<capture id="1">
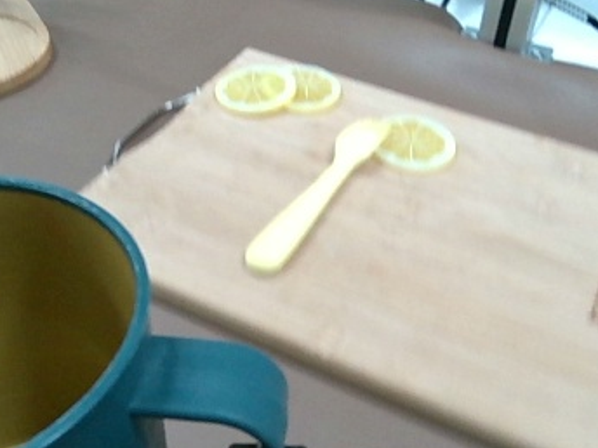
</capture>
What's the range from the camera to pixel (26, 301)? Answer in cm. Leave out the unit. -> 16.0
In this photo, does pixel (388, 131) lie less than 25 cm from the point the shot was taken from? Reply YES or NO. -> NO.
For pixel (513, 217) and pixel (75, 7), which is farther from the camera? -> pixel (75, 7)
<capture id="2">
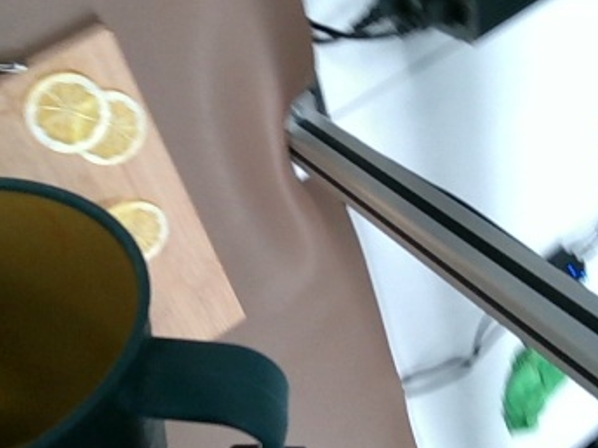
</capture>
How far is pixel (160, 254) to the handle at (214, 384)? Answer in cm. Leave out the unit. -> 48.7
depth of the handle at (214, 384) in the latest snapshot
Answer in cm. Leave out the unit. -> 12.6
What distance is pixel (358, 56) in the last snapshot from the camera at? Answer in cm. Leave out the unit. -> 65.3
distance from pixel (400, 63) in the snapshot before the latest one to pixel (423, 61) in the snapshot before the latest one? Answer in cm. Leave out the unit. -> 1.8
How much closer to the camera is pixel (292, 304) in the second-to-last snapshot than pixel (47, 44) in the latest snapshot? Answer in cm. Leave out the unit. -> 12.2
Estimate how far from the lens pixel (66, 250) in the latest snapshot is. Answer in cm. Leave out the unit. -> 15.1
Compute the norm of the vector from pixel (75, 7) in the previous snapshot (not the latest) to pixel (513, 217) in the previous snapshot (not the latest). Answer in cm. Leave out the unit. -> 45.2
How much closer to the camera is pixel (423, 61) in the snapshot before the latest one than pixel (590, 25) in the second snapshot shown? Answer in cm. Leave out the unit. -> 27.9
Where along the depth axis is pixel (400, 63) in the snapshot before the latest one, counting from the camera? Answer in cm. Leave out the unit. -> 54.8
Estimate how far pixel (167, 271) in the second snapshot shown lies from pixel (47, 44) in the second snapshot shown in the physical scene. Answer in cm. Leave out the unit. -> 22.4
